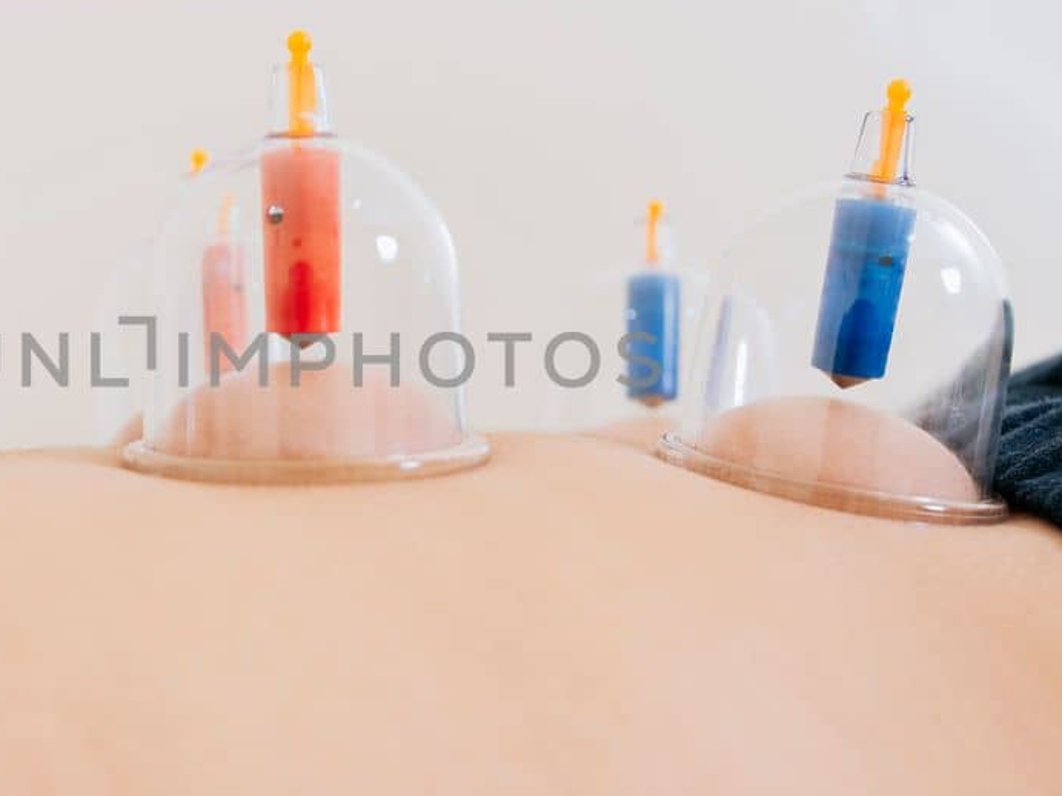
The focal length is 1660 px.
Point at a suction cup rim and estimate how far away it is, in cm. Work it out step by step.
Pixel: (308, 469)
Edges: (123, 463), (486, 458)
Apparent span = √((486 − 123)² + (463 − 458)²) = 363 px
Actual span ≈ 5.5 cm
Distance from the camera = focal length × actual span / apparent span = 1660 × 5.5 / 363 = 25.2 cm
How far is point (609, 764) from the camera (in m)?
0.169
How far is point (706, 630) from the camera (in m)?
0.185
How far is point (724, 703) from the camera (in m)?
0.177
